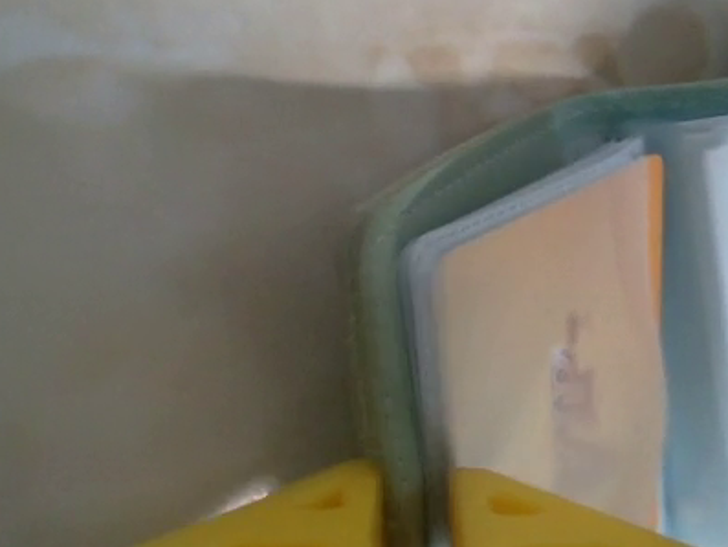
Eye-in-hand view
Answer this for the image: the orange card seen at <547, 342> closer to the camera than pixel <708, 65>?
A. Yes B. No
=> A
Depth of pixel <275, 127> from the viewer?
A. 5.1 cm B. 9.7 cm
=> B
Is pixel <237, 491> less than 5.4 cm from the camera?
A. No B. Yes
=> A
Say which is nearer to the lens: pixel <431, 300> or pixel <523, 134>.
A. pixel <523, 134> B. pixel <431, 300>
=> B
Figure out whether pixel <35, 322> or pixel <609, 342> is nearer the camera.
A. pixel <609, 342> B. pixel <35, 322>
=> B
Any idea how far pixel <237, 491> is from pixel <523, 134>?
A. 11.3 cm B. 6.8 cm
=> B
